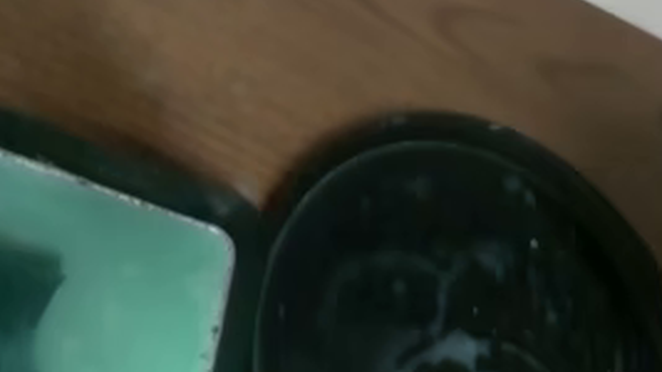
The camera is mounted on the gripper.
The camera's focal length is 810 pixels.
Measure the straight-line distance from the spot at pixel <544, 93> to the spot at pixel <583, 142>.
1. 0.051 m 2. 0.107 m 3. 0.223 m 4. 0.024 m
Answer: 1
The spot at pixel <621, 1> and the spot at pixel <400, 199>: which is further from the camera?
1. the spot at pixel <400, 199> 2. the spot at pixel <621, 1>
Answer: 2
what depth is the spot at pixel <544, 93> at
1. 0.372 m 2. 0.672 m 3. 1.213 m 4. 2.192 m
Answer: 2
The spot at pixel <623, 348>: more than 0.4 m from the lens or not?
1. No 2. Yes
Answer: 2
